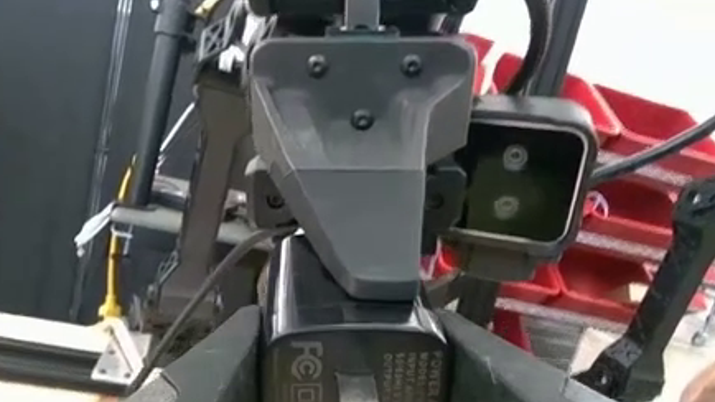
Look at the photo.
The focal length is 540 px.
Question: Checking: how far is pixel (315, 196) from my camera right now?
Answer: approx. 112 mm

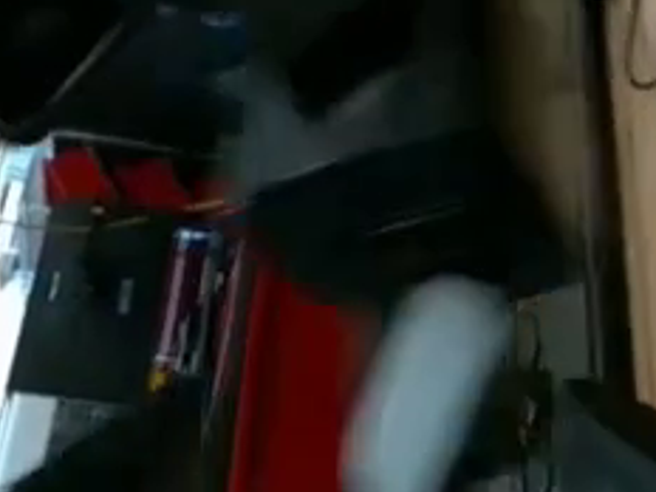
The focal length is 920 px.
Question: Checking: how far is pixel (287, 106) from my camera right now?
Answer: approx. 94 mm

